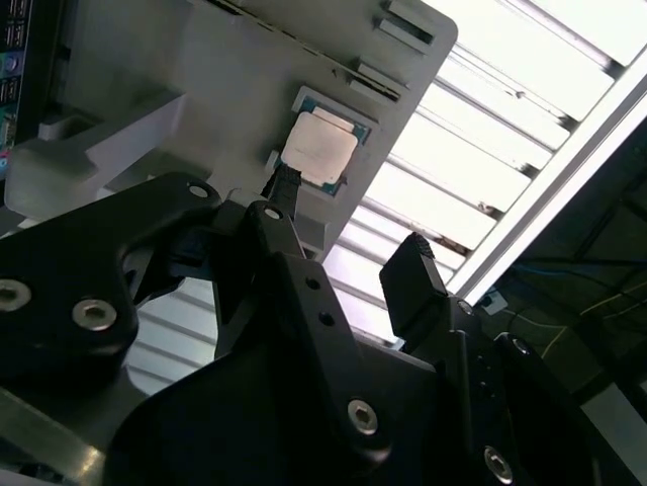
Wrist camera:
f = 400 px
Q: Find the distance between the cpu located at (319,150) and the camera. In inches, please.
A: Somewhere near 10.6 in.
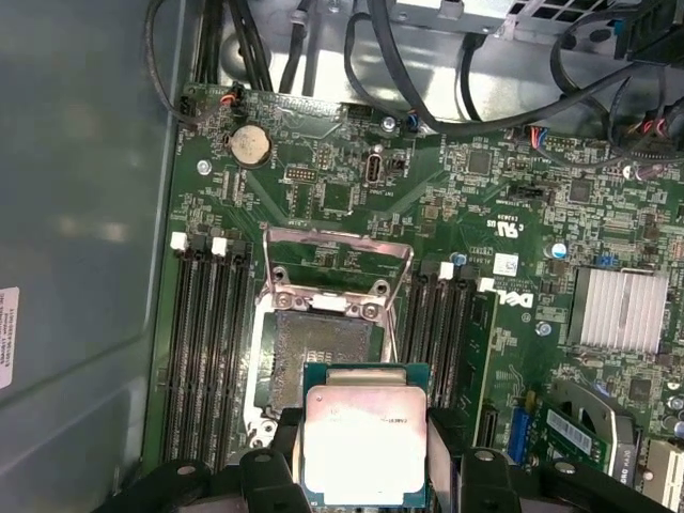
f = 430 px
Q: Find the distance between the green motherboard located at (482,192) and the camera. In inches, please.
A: Somewhere near 9.1 in.
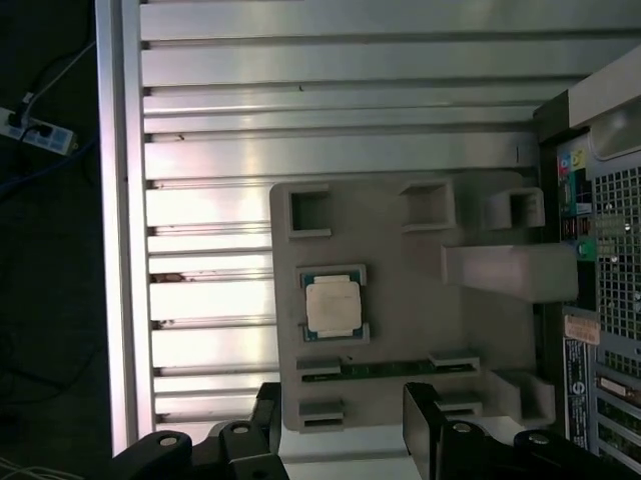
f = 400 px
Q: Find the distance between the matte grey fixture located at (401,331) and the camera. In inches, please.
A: Somewhere near 13.1 in.
